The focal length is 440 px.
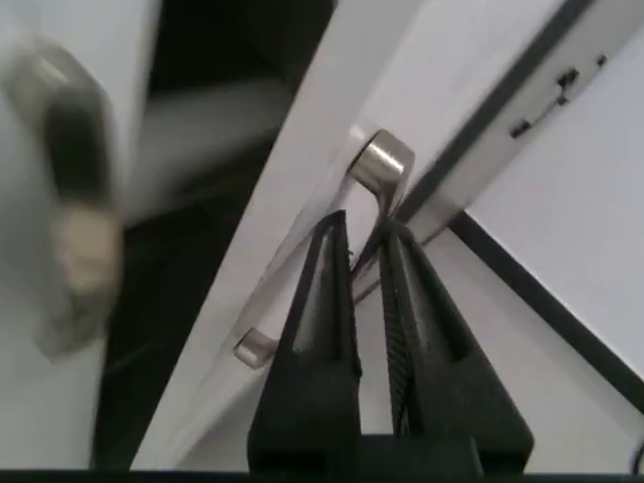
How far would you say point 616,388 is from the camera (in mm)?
1228

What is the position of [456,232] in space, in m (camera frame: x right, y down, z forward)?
(0.431, -0.028, 1.398)

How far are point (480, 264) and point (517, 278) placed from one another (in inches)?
4.46

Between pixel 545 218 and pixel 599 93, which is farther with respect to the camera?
pixel 545 218

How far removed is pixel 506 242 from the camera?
4.274 ft

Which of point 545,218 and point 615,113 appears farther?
point 545,218

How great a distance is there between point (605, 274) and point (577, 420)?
40.4 centimetres

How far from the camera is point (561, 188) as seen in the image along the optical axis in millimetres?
1151

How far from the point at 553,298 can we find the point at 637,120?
0.531 meters

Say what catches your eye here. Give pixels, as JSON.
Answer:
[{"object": "handle", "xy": [379, 158]}]

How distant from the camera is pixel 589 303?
1214 millimetres

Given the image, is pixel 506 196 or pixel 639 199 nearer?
pixel 639 199

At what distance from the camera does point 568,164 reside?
44.01 inches

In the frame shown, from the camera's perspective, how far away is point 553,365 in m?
1.229

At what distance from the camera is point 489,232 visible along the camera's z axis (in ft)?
4.356

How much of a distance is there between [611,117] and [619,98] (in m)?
0.045

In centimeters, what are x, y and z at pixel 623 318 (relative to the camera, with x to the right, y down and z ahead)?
(82.4, 21.2, 116.9)

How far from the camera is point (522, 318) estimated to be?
129.1cm
